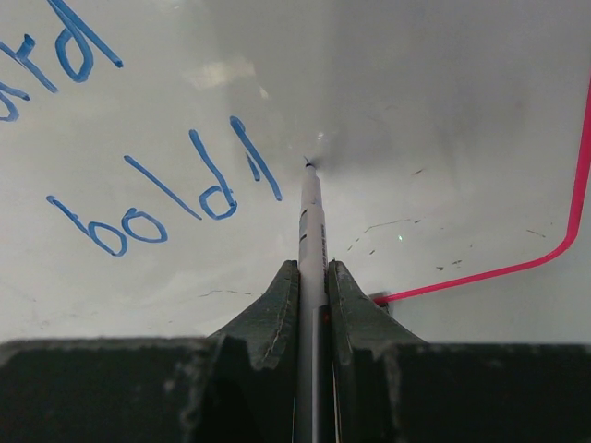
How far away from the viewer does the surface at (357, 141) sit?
17.1 centimetres
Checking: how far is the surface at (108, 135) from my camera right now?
16.9 centimetres
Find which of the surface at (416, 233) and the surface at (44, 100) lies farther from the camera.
The surface at (416, 233)
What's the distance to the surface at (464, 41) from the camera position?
13.9 centimetres
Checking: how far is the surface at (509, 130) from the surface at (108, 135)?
17.0 centimetres
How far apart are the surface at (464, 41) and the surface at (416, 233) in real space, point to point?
10.4 centimetres
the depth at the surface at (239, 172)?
18.3 centimetres
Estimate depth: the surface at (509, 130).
16.6 centimetres
